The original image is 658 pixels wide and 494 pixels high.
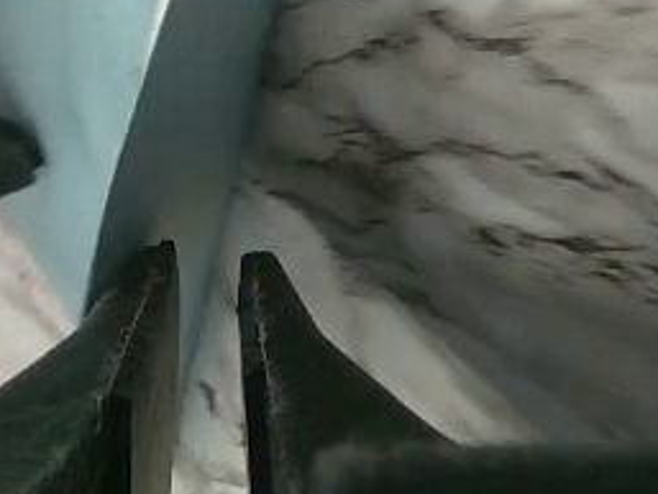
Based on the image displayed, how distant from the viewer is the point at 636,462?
0.04 m

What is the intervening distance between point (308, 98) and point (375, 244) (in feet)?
0.08

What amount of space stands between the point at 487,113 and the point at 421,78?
0.45 inches

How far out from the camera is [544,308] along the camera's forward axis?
0.13 meters

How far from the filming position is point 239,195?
0.583ft

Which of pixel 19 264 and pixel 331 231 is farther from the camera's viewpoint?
pixel 19 264

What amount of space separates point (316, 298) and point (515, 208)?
0.05 m

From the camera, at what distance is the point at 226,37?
0.15 metres

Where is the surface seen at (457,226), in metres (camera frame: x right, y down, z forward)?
(0.017, -0.003, 0.134)

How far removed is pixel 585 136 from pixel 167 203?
0.246ft

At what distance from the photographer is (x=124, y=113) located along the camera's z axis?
19.8cm

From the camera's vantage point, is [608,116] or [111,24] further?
[111,24]

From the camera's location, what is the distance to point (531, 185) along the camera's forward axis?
121 millimetres

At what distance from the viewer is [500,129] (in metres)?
0.12

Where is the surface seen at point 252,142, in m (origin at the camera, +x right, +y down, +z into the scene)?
(-0.013, -0.018, 0.167)

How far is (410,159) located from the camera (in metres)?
0.14

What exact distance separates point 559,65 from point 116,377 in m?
0.06

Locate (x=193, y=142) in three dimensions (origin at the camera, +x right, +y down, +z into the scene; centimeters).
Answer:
(-2.2, -1.7, 15.8)

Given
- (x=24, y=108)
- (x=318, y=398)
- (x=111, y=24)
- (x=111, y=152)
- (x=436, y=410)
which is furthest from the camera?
(x=24, y=108)

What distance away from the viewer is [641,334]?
11.7cm

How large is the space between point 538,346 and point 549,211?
2.0cm

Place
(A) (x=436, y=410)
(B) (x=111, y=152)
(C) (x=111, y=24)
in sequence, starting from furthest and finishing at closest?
1. (B) (x=111, y=152)
2. (C) (x=111, y=24)
3. (A) (x=436, y=410)

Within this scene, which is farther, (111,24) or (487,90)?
(111,24)
